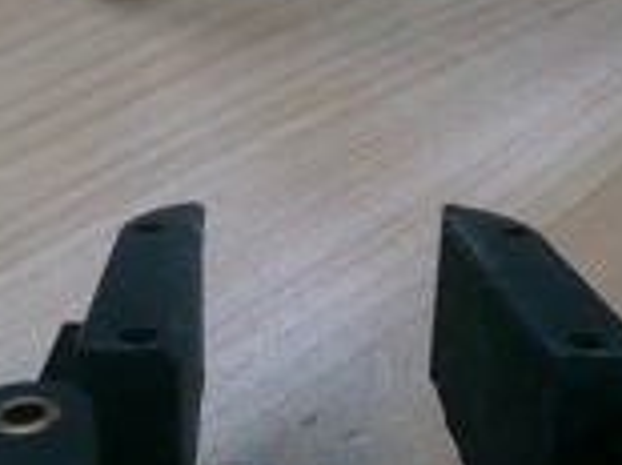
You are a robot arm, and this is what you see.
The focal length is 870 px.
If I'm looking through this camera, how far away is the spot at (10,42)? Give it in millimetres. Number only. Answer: 165
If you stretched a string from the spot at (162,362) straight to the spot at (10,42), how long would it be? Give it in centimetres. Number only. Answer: 12
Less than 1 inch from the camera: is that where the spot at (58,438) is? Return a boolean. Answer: False
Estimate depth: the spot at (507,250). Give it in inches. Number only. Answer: 4
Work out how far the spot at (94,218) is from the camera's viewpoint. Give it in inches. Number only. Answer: 6
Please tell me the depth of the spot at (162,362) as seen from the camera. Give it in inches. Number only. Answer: 3
